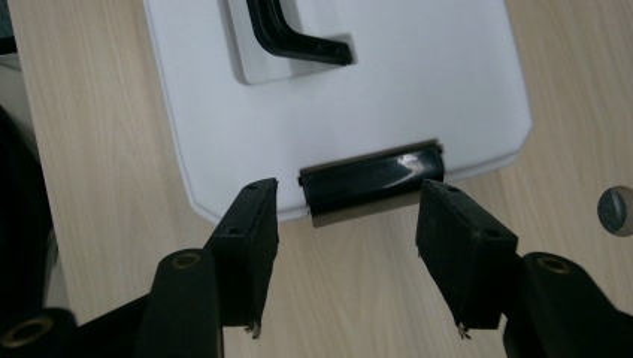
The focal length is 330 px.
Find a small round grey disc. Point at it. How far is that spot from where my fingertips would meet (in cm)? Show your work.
Where the fingertips would meet: at (341, 197), depth ≈ 11.2 cm
Small round grey disc: at (615, 211), depth ≈ 31.8 cm
Ahead = object depth − fingertip depth = 31.8 − 11.2 = 20.6 cm
Right of the fingertips ≈ 28.7 cm
Down from the fingertips ≈ 2.5 cm
Distance = √(ahead² + right² + down²) = √(20.6² + 28.7² + 2.5²) = 35.4 cm
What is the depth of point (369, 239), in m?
0.299
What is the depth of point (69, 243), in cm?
28.0
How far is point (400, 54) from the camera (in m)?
0.160
